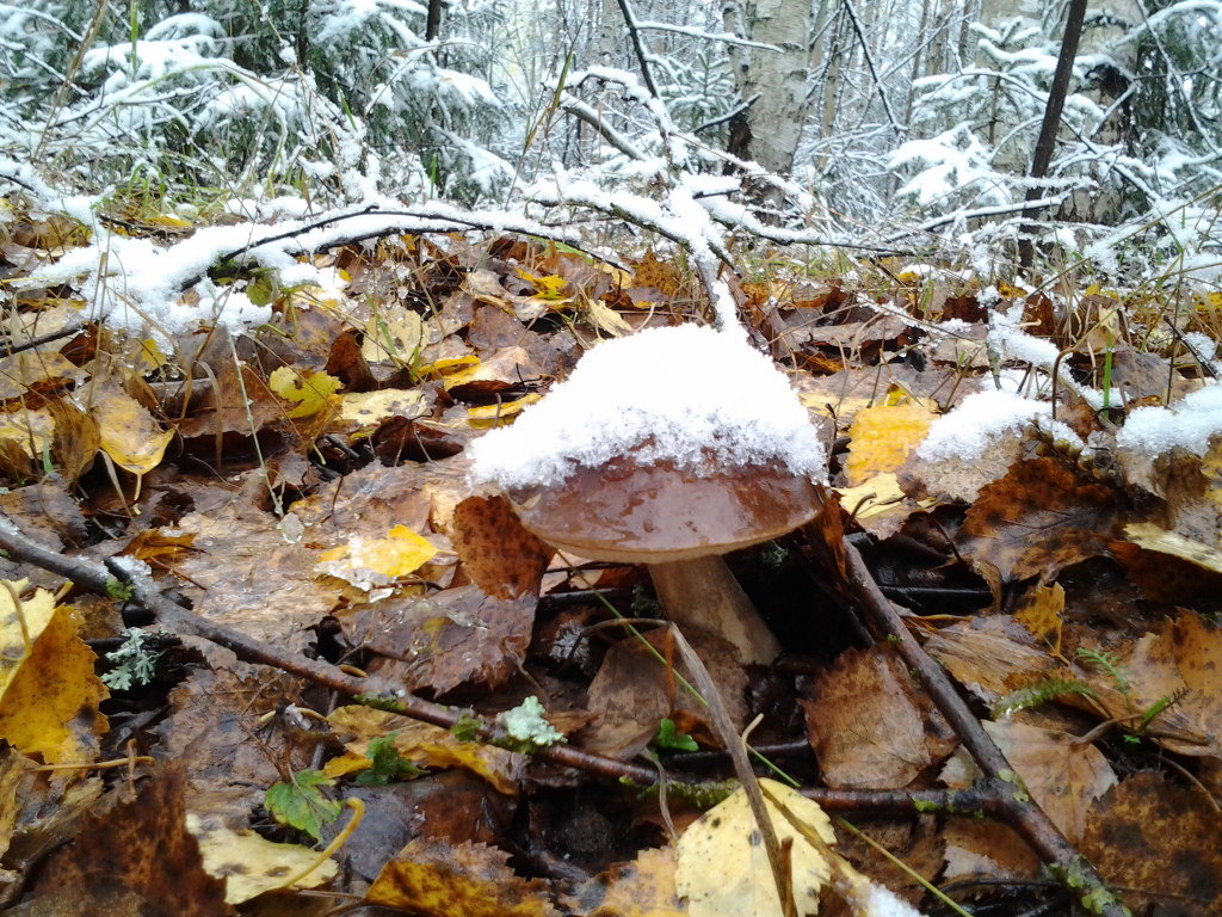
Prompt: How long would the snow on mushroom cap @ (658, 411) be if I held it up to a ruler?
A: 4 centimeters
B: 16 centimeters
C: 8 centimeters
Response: C: 8 centimeters

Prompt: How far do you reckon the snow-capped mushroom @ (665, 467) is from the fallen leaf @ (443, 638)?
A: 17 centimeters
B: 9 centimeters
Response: B: 9 centimeters

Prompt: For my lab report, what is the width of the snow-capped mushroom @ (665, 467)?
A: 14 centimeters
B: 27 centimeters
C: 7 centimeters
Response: C: 7 centimeters

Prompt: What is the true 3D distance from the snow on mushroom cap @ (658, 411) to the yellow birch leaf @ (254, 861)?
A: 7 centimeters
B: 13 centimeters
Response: B: 13 centimeters

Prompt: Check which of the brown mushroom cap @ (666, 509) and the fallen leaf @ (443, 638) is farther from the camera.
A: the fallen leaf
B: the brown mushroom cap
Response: A: the fallen leaf

